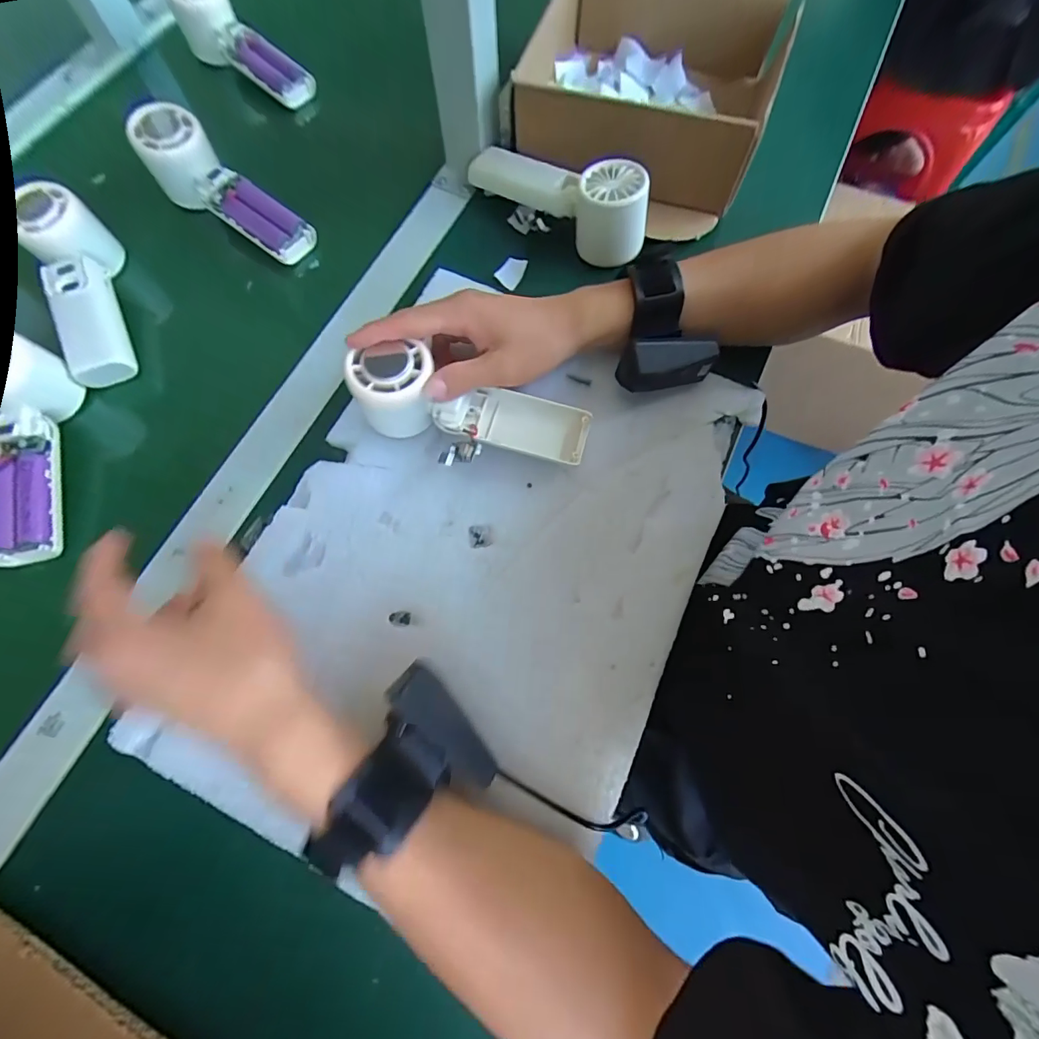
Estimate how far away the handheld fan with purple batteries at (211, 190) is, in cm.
40.6
